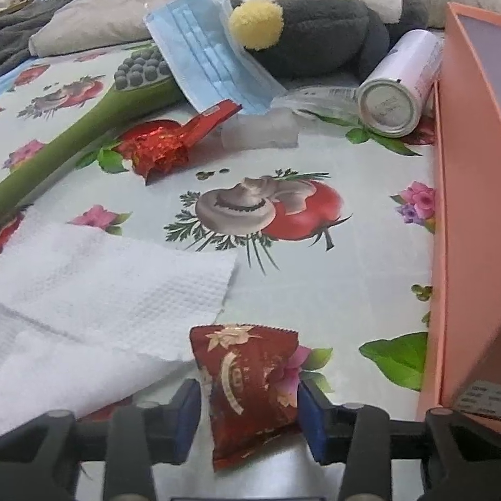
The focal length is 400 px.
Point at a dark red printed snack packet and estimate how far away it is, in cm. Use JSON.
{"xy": [240, 360], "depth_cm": 15.0}
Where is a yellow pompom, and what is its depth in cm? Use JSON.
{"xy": [258, 20], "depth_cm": 29.6}
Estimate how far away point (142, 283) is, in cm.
24.6
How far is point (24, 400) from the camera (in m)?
0.20
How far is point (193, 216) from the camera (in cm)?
27.9
